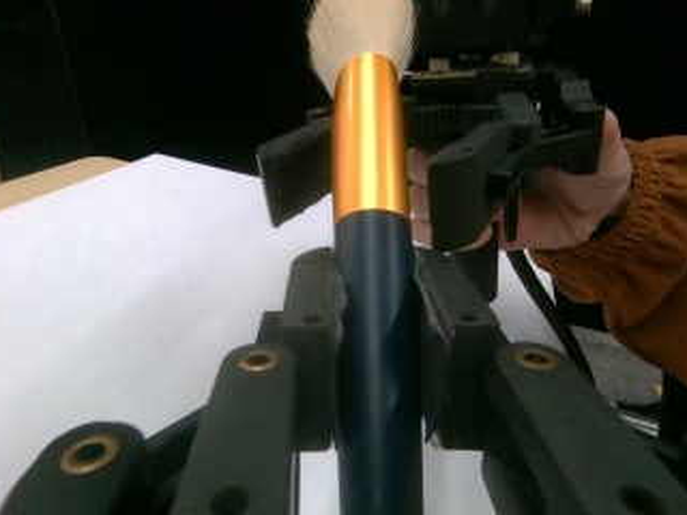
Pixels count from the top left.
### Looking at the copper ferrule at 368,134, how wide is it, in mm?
approximately 14 mm

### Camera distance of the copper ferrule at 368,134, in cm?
approximately 9.4 cm

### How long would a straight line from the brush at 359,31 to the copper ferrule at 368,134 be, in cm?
approximately 2.7 cm

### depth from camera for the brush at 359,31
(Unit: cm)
approximately 10.3 cm

